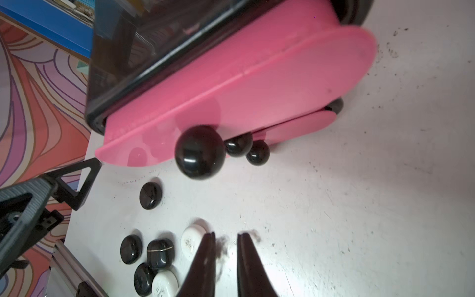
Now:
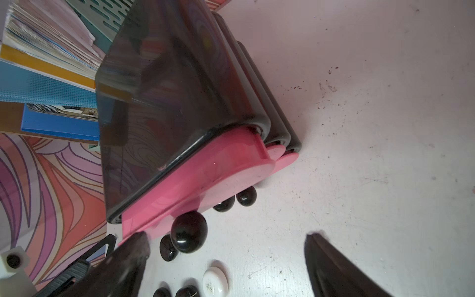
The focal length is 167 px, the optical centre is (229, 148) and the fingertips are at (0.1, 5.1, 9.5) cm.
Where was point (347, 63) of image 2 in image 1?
[422, 25]
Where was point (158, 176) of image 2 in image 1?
[183, 47]
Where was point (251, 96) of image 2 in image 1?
out of view
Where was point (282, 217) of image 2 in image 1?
[290, 188]
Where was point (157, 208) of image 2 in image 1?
[162, 104]
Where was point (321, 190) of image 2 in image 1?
[346, 168]
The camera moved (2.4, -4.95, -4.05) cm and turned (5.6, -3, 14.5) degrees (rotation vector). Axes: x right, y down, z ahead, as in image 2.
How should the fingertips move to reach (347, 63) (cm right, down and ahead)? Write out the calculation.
Match in image 1: (422, 25)
Lens distortion: small
With the camera's turn undone = (422, 25) rotated by (-5.6, 3, -14.5) degrees = (392, -1)
Disparity in y = -1 - 63 = -64 px
Pixels from centre = -1 - 148 = -149 px
Depth = (focal length · move down - pixels from centre · move ahead) / disparity = (167 · (-4.95) - (-149) · (-4.05)) / (-64) = (-826.65 - 603.45) / (-64) = -1430.1 / (-64) = 22.3 cm
Right of the camera ≈ 15.9 cm
Down from the camera ≈ -10.6 cm
Offset = (right, down, depth) - fingertips = (15.9, -10.6, 22.3) - (0.1, 5.1, 9.5) = (15.8, -15.7, 12.8) cm
Between the fingers? no
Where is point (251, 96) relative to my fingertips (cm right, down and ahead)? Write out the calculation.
Match in image 1: out of view, so can't triangulate
Depth ≈ 11.8 cm
Right of the camera ≈ 1.6 cm
Down from the camera ≈ -3.4 cm
Offset = (right, down, depth) - fingertips = (1.6, -3.4, 11.8) - (0.1, 5.1, 9.5) = (1.5, -8.5, 2.3) cm
Between the fingers? no
